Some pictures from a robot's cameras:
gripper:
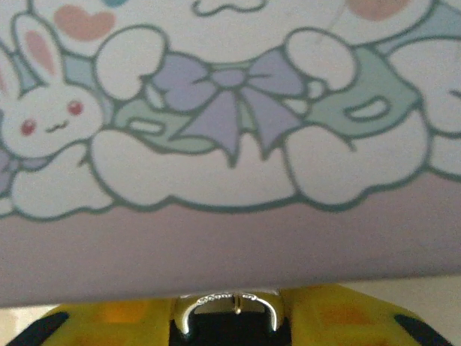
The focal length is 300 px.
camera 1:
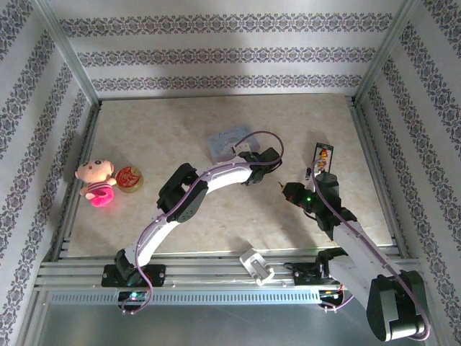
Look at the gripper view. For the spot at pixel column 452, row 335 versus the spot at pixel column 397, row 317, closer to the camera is the spot at pixel column 397, row 317.
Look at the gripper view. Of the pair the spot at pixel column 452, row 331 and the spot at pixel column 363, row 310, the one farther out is the spot at pixel column 452, row 331.
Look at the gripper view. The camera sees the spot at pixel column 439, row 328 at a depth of 9.8cm.
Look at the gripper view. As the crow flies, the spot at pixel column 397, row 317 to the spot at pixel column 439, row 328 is 5.0cm.
